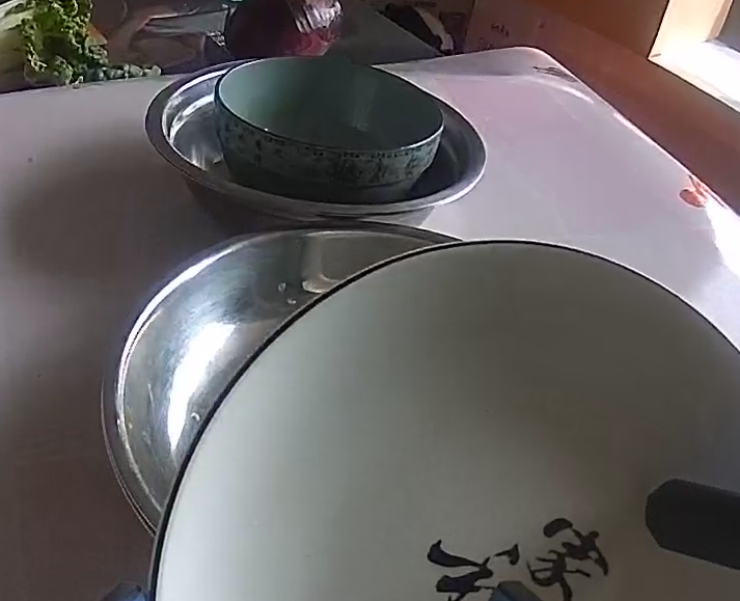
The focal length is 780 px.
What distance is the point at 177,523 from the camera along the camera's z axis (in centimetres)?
14.6

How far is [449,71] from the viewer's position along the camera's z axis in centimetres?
59.7

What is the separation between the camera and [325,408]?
17.4 centimetres

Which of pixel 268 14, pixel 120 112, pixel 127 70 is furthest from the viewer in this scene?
pixel 268 14

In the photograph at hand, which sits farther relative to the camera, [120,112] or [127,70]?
[127,70]

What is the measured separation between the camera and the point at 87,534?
9.21 inches

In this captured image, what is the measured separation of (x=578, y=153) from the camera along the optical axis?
1.711 feet

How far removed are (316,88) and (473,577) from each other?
30.8 centimetres

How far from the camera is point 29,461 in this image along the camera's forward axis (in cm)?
25.2

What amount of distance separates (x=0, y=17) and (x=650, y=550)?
58.1 cm

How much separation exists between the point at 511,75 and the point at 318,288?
1.216 ft

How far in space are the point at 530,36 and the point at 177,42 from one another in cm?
62.4

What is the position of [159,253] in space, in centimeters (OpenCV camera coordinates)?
(-9.8, -2.3, 35.5)

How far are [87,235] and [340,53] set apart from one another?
1.398 ft

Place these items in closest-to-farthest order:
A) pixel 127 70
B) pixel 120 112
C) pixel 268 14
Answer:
pixel 120 112, pixel 127 70, pixel 268 14

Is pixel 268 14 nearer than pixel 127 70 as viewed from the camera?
No

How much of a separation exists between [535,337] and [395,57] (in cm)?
58.6

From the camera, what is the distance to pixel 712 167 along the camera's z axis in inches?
39.02

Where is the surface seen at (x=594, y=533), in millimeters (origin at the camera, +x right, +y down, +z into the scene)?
(59, 59, 189)

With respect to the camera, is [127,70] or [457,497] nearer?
[457,497]

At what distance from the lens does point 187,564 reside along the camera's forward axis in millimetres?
144

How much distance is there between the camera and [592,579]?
185 millimetres

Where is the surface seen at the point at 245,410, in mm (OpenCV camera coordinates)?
(-27, 23, 163)
